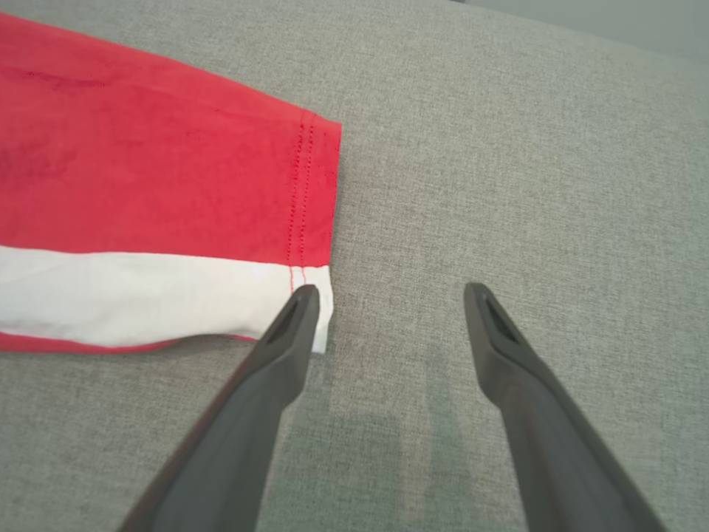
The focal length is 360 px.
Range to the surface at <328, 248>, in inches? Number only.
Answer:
6.3
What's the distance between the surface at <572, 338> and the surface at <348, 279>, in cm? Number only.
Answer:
11.3
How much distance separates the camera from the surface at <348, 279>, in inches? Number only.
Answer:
6.9
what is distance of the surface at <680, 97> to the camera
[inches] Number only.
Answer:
9.6
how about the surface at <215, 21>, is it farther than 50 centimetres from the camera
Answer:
No.
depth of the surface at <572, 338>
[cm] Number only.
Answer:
17.2
